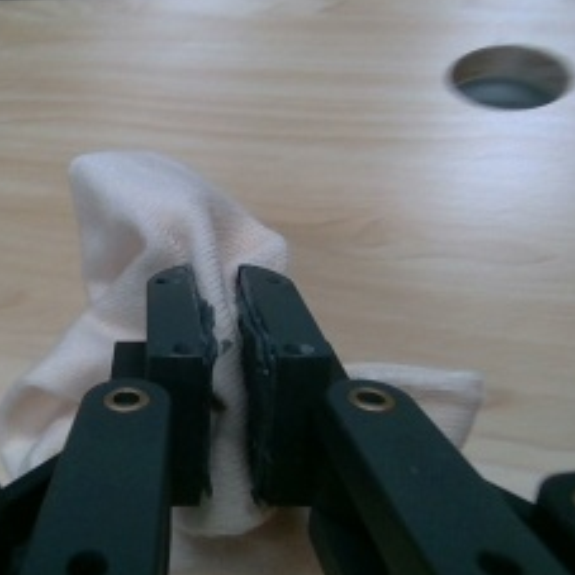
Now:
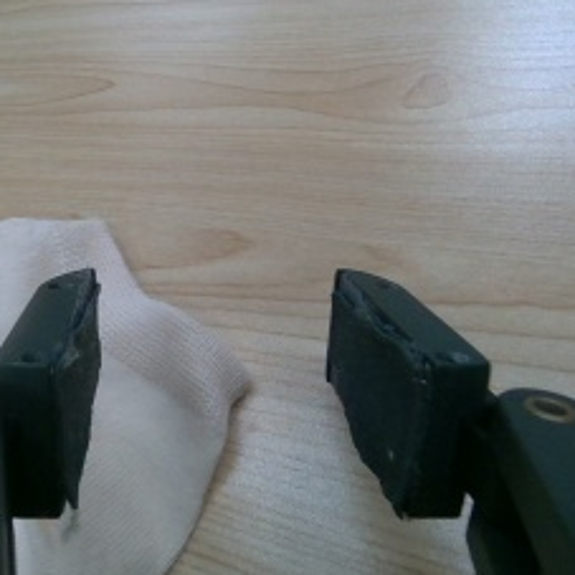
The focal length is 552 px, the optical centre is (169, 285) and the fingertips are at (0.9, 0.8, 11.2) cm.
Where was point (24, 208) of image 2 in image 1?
[60, 299]
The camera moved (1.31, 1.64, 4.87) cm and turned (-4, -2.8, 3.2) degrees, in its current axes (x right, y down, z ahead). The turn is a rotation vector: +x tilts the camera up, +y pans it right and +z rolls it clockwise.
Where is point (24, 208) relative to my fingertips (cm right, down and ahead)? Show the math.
In image 1: (60, 299)
Lens distortion: small
With the camera's turn undone = (60, 299) rotated by (4, 2.8, -3.2) degrees = (88, 266)
Shift in x = 88 - 24 = 64 px
Pixels from centre = 88 - 169 = -81 px
Depth = (focal length * move right - pixels from centre * move ahead) / shift = (552 * 1.31 - (-81) * 4.87) / 64 = (723.12 - (-394.47)) / 64 = 1117.59 / 64 = 17.5 cm
Right of the camera = (x - centre x) * depth / focal length = (24 - 169) * 17.5 / 552 = -4.6 cm
Down from the camera = (y - centre y) * depth / focal length = (208 - 285) * 17.5 / 552 = -2.4 cm
Offset = (right, down, depth) - fingertips = (-4.6, -2.4, 17.5) - (0.9, 0.8, 11.2) = (-5.5, -3.2, 6.3) cm
Would closing now pinch that exact spot? no
